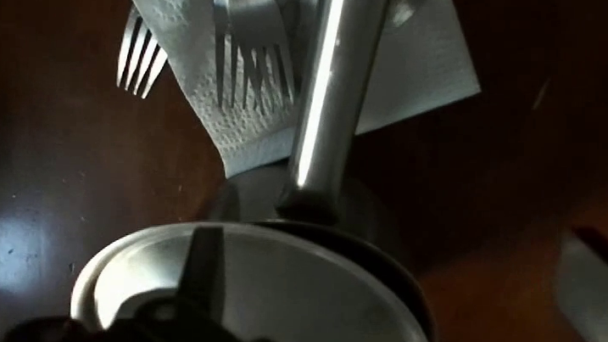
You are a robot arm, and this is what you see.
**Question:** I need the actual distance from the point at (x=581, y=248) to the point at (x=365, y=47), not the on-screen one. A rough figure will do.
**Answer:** 114 millimeters

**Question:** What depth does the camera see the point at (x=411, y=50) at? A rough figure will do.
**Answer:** 319 millimeters

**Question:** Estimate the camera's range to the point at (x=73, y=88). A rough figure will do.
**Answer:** 350 millimeters

